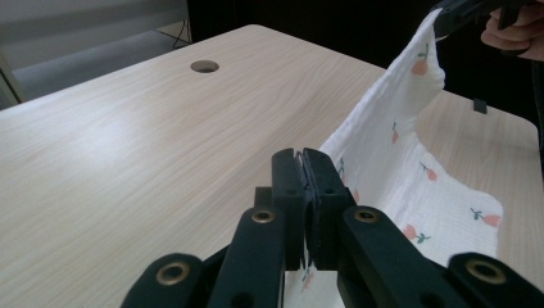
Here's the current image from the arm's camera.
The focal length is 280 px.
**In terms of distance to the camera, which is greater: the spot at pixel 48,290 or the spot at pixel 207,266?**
The spot at pixel 48,290

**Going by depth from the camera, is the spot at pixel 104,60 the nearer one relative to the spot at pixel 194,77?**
No

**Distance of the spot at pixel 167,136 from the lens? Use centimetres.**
34.6 cm

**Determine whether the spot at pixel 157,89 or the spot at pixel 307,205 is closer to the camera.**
The spot at pixel 307,205

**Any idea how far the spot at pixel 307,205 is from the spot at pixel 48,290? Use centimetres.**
23.5 cm

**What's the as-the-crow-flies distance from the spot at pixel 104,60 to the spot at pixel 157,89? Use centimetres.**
153.0 cm

